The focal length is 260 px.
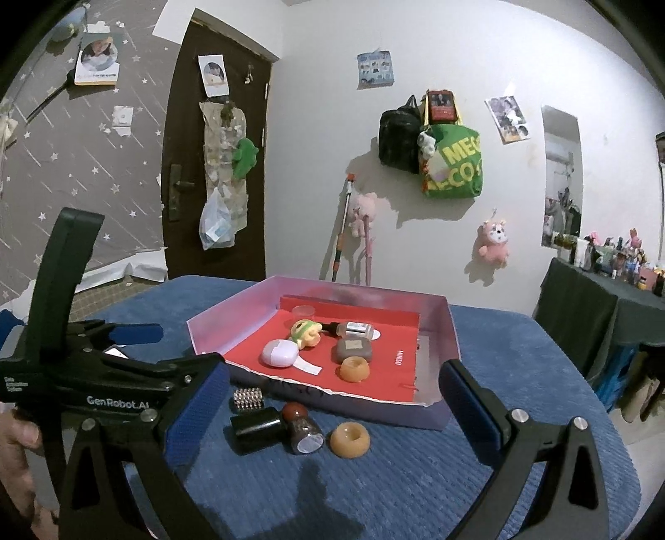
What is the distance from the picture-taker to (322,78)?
120.3 cm

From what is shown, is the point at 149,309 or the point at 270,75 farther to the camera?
the point at 270,75

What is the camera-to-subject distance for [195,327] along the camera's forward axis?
0.294m

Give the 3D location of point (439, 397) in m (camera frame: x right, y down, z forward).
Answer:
(0.123, 0.127, 0.259)

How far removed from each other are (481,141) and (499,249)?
1.978ft

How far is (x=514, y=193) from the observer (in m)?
1.069

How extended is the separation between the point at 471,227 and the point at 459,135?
50.7 cm

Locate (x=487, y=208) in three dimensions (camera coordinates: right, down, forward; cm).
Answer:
(84.2, -43.7, 116.0)

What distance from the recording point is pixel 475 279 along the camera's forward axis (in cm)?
130.3

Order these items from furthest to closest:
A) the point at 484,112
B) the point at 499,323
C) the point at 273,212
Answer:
1. the point at 273,212
2. the point at 484,112
3. the point at 499,323

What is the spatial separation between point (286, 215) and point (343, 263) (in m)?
0.494

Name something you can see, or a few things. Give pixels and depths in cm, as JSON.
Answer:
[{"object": "dark jar", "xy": [306, 434], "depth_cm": 19.1}]

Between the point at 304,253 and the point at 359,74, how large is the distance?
123.0cm

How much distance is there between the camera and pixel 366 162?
1.315 meters

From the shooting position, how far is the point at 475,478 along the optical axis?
0.149 metres

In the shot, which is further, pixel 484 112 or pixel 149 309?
pixel 484 112

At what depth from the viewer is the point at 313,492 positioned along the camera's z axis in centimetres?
15.5

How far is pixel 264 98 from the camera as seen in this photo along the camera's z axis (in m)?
1.321
